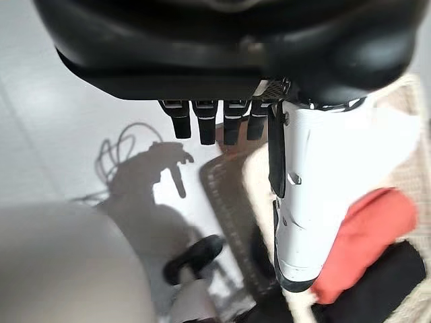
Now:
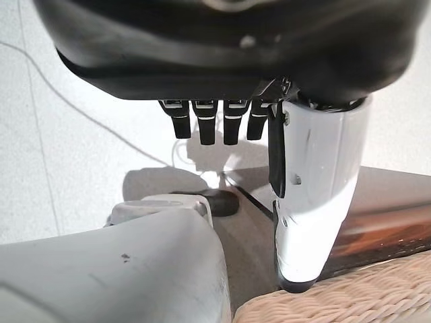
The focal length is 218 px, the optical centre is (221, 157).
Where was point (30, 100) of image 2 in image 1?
out of view
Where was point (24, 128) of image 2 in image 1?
[1, 127]
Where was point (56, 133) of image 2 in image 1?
[37, 125]
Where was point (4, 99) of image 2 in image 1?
out of view
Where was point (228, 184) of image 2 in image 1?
hidden
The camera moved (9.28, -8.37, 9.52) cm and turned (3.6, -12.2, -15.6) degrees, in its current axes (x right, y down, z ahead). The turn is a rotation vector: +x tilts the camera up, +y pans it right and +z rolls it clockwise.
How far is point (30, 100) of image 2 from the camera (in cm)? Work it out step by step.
Same point in image 1: out of view, so can't triangulate
Depth by eye: about 48.9 cm
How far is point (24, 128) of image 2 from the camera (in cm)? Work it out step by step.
Same point in image 1: (1, 127)
Lens distortion: small
Corrected for the turn = (1, 127) rotated by (-3.6, 12.2, 15.6) degrees = (92, 102)
Parallax in x = 92 - 24 = 68 px
Pixels from centre = 92 - 221 = -129 px
Depth = (focal length * move right - pixels from centre * move ahead) / parallax = (218 * 9.28 - (-129) * 9.52) / 68 = (2023.04 - (-1228.08)) / 68 = 3251.12 / 68 = 47.8 cm
